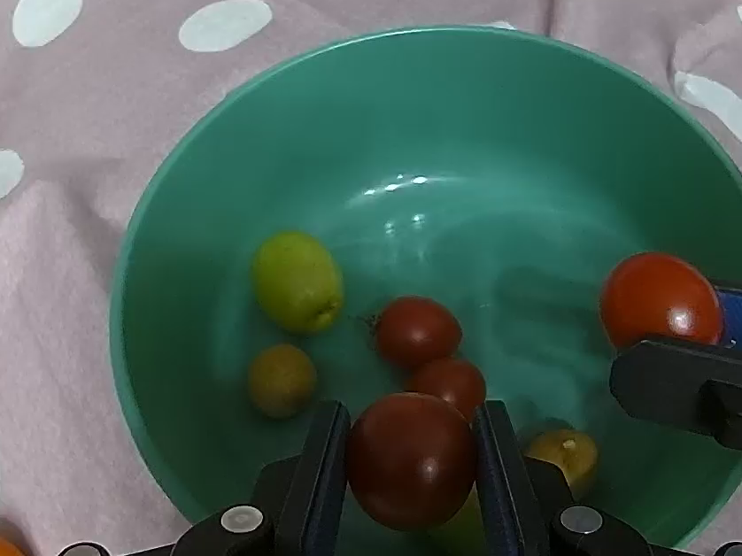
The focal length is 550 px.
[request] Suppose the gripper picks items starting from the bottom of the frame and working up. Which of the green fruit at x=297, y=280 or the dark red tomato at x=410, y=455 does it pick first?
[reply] The dark red tomato.
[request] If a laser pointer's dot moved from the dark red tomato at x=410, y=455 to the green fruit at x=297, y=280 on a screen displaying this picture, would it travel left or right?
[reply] Left.
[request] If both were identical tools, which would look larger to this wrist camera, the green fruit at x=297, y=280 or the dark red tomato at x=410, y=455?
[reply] The dark red tomato.
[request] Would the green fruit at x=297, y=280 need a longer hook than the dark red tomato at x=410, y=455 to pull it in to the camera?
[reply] Yes.
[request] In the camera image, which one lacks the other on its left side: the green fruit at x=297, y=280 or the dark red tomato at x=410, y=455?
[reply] The green fruit.
